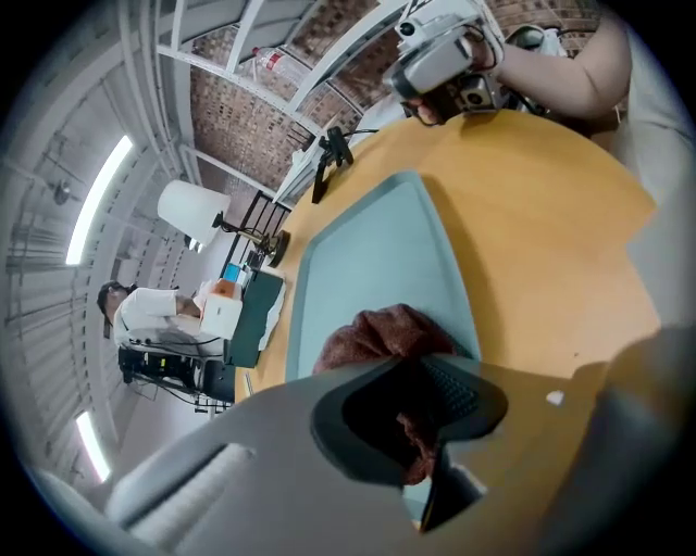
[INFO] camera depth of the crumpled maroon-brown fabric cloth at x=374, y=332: 12.1 cm
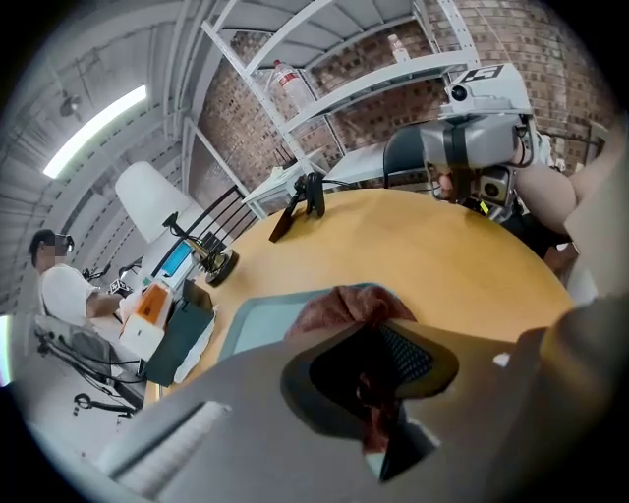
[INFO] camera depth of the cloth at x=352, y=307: 11.1 cm
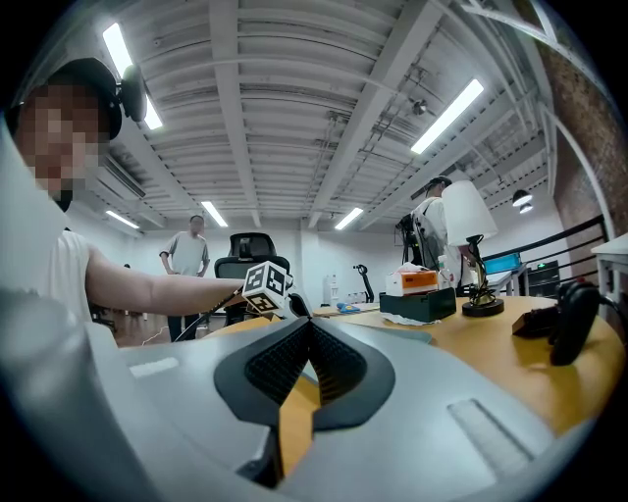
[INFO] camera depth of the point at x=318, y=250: 437.1 cm
